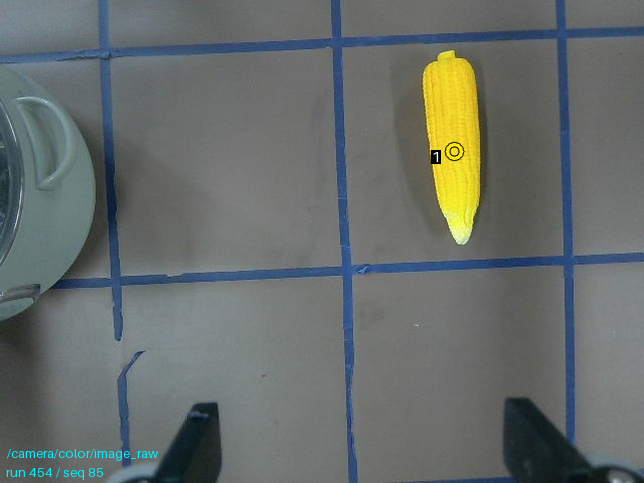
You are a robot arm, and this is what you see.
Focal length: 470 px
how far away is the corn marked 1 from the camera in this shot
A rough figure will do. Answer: 45 cm
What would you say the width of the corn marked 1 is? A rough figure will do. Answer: 5 cm
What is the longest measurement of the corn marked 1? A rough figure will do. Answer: 19 cm
